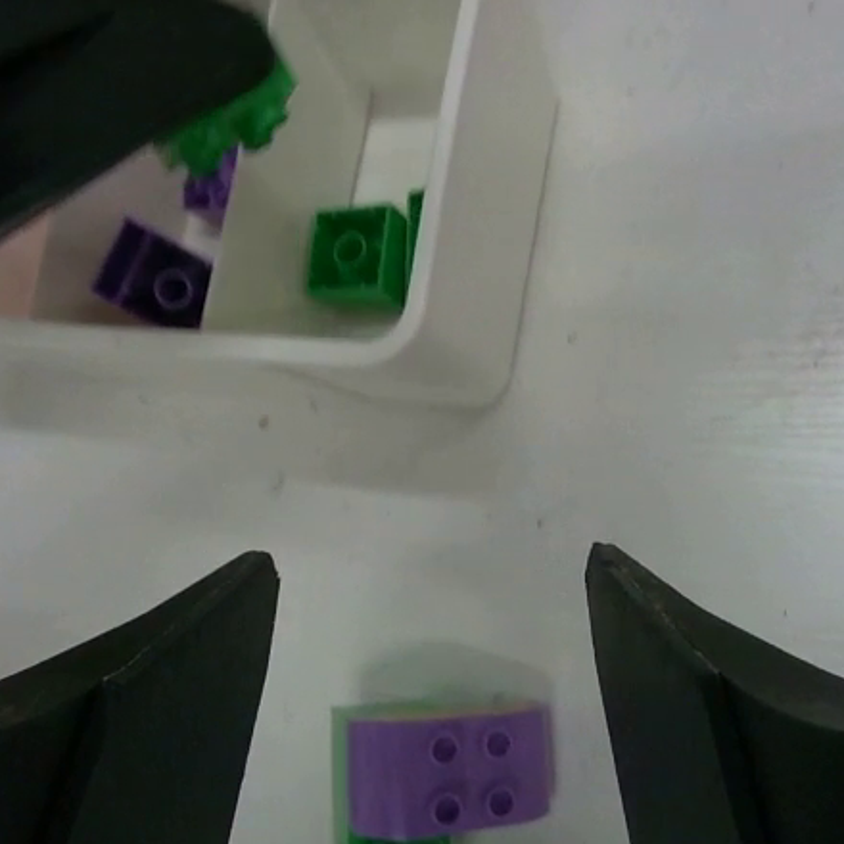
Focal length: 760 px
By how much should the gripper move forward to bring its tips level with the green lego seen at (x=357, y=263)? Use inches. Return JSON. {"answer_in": 5.3}
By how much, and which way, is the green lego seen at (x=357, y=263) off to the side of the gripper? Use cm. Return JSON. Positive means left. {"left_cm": 2.7}
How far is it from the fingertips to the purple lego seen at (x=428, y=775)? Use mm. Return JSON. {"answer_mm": 91}
